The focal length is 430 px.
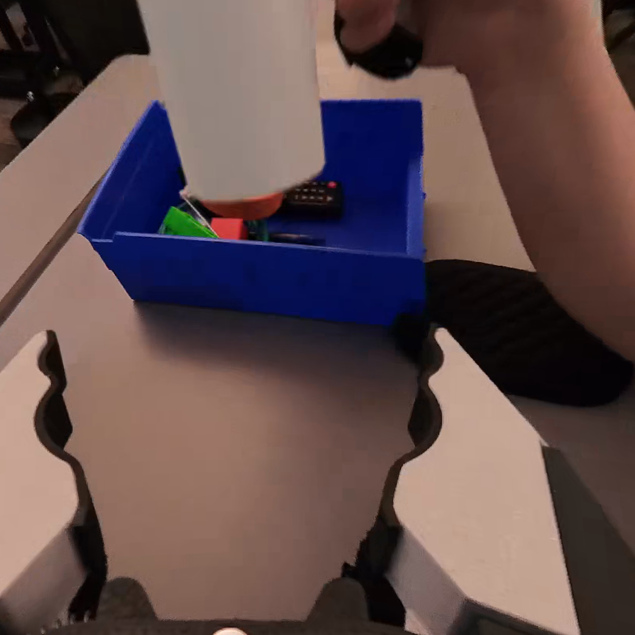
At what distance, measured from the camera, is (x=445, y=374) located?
0.11 metres

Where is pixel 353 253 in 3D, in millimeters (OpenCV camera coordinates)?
(23, -45, 332)

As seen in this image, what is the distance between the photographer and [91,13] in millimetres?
840

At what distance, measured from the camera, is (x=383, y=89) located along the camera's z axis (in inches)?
27.85

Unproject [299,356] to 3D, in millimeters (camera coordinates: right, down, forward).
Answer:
(-20, 37, 396)

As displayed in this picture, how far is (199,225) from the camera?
397mm

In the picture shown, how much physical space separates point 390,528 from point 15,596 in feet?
0.19

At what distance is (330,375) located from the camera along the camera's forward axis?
0.39 meters

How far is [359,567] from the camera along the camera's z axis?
0.961 feet

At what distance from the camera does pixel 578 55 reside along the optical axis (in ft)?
0.89

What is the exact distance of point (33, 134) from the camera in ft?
5.70

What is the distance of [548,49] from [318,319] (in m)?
0.24

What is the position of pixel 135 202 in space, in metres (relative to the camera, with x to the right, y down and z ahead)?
(-0.189, -0.117, 0.425)

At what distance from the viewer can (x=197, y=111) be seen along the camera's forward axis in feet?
0.60
